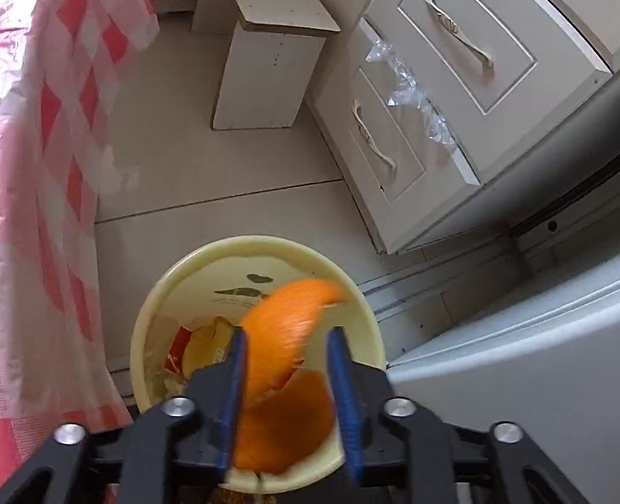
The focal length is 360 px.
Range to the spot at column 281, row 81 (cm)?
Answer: Approx. 60.2 cm.
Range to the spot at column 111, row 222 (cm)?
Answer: Approx. 51.5 cm.
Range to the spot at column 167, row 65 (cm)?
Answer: Approx. 68.1 cm.
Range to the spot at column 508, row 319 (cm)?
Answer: Approx. 38.2 cm.
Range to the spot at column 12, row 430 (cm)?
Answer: Approx. 6.7 cm.
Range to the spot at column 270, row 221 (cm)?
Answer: Approx. 62.8 cm.
